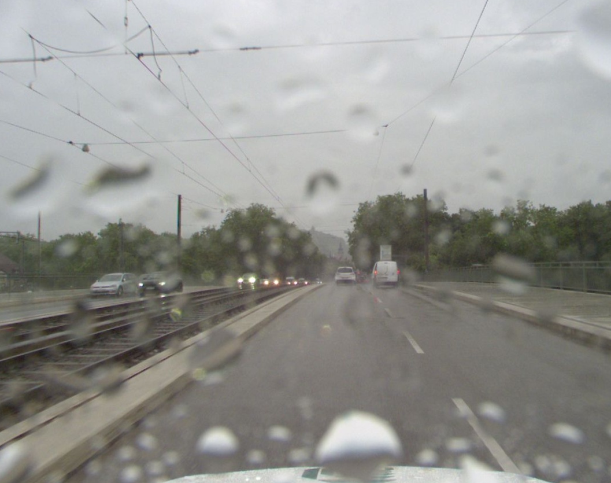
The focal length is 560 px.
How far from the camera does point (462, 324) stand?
13148 mm

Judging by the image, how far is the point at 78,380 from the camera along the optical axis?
7232 millimetres

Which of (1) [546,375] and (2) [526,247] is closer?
(1) [546,375]

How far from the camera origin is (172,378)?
680 cm

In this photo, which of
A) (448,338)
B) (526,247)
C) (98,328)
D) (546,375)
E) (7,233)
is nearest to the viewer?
(546,375)

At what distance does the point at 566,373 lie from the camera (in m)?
7.33

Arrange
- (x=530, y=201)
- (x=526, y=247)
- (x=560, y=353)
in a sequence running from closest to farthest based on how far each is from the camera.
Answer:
1. (x=560, y=353)
2. (x=526, y=247)
3. (x=530, y=201)

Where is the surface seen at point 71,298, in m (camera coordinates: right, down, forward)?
(-13.25, 3.24, 32.92)

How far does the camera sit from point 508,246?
73398 millimetres

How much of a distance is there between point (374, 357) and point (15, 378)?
199 inches

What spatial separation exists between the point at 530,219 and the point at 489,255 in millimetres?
9037

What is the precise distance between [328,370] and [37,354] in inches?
189

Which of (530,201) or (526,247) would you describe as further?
(530,201)

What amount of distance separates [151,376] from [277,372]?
171 cm

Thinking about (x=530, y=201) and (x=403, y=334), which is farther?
(x=530, y=201)

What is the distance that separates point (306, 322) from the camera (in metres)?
14.0

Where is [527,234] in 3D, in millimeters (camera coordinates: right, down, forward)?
(29897, -855, 73315)

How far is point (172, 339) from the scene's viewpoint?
35.5 feet

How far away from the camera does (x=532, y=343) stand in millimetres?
9870

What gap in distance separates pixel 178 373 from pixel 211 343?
2.34m

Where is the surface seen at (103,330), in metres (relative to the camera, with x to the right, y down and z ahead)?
(-4.48, 1.99, 12.85)

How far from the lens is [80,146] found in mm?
27545

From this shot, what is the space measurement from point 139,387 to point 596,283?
1880 cm
